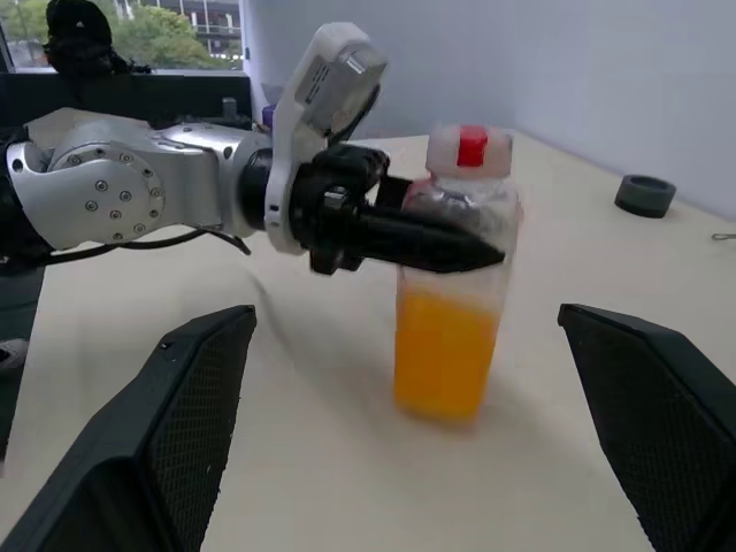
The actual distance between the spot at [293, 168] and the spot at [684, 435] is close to 21 centimeters.
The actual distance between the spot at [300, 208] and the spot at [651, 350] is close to 19 centimeters.
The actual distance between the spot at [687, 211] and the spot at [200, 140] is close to 65 centimeters.
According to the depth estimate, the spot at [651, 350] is 7 centimeters from the camera.
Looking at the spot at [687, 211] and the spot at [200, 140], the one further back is the spot at [687, 211].
